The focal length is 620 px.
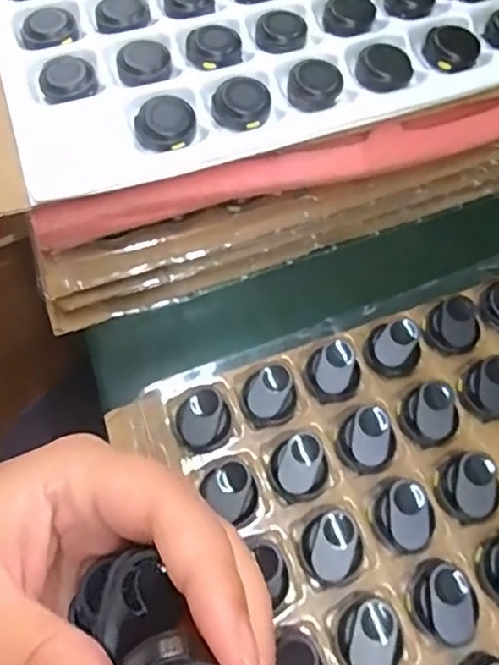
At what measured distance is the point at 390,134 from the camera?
32.6 centimetres

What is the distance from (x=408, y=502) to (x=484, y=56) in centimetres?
23.7

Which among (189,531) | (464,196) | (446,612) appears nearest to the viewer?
(189,531)

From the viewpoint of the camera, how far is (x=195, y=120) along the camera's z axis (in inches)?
11.91

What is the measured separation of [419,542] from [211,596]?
16.9 cm

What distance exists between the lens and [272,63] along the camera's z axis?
320mm

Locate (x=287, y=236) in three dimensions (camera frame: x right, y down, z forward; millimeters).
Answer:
(22, -57, 357)

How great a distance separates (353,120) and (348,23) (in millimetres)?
72

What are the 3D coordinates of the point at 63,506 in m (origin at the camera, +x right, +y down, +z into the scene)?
(-0.053, 0.048, 0.185)

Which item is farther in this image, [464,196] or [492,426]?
[464,196]

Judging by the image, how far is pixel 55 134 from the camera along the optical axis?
292 millimetres

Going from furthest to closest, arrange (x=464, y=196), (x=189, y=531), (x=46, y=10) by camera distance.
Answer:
(x=464, y=196) → (x=46, y=10) → (x=189, y=531)

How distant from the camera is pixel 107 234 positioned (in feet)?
1.04

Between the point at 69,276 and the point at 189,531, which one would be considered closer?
the point at 189,531

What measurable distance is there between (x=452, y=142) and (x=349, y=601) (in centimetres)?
23.7

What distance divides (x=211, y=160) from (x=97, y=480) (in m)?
0.17

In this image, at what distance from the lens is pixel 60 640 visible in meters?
0.16

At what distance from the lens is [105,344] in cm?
55.2

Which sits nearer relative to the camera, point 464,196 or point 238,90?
point 238,90

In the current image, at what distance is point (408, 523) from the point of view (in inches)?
11.87

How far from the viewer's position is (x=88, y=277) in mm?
330

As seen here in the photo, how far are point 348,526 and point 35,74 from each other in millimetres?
269

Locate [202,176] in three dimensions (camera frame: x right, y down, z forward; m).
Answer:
(-0.024, -0.079, 0.303)
